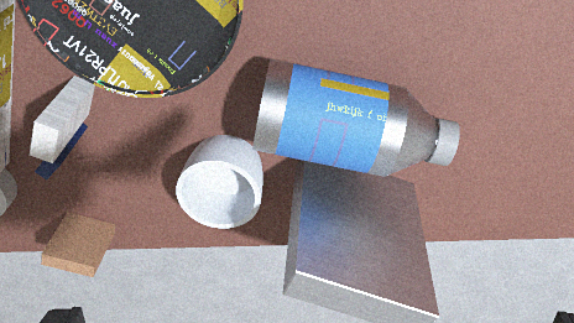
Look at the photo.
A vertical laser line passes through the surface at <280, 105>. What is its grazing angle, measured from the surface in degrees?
58
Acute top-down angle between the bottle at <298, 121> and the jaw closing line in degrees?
10
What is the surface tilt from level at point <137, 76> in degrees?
26
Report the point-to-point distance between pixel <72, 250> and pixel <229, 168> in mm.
143
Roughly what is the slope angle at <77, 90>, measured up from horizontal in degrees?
90
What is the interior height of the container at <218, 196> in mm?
34
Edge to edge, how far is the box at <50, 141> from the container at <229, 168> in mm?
78
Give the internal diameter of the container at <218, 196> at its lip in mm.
53
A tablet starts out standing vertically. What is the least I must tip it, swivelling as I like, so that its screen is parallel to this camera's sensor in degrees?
56
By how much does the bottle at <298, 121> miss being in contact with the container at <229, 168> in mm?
17
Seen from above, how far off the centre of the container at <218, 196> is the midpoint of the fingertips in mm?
165
